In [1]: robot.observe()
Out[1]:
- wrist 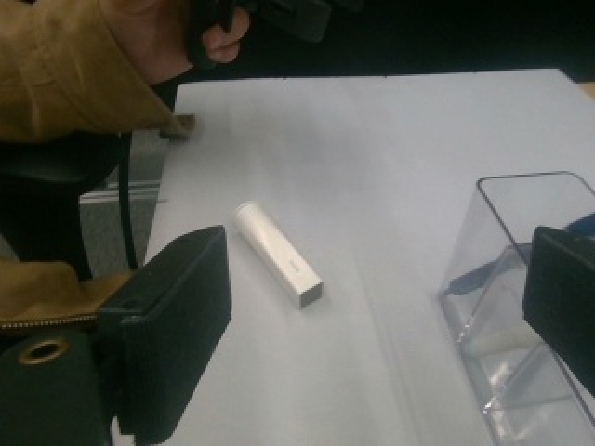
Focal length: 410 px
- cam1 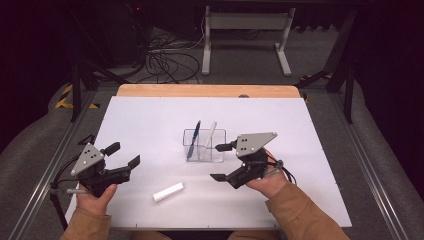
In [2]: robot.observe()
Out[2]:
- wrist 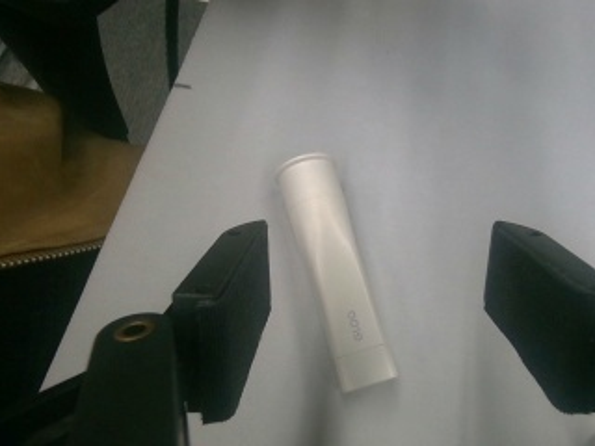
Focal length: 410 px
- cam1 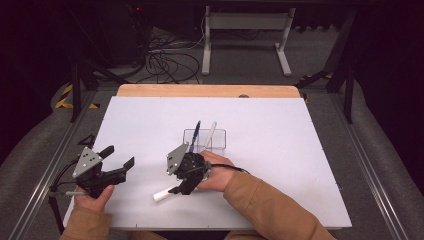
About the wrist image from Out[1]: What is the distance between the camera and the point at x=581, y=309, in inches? 2.9 in, roughly.
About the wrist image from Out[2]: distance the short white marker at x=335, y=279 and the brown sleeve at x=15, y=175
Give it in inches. Around 7.1 in.
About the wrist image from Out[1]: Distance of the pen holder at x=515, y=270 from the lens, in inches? Its depth is about 6.8 in.
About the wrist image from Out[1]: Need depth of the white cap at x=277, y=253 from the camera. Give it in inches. The depth is 11.0 in.
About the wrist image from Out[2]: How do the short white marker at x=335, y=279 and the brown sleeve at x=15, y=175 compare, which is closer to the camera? Going with the short white marker.
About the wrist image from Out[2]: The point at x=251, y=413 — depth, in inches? Depth: 5.9 in.
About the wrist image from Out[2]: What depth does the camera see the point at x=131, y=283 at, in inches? I'd estimate 6.7 in.
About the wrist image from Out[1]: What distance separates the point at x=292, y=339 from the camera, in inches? Depth: 10.1 in.
